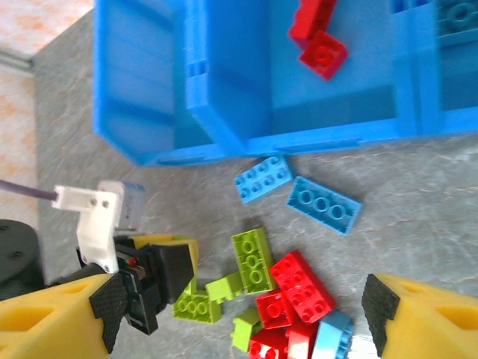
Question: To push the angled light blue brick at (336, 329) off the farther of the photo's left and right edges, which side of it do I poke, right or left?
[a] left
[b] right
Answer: b

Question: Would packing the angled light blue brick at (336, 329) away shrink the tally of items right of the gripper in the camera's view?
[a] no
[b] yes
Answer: b

